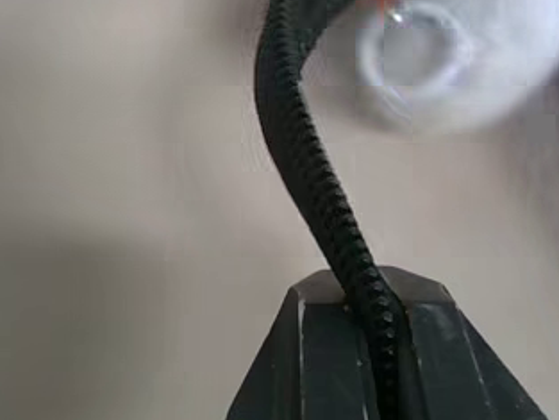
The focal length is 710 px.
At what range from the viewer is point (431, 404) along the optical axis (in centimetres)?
6.4

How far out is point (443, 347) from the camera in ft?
0.230

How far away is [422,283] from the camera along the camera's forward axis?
3.10 inches

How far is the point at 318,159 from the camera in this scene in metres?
0.080

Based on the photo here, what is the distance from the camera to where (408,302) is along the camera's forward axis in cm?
7.6
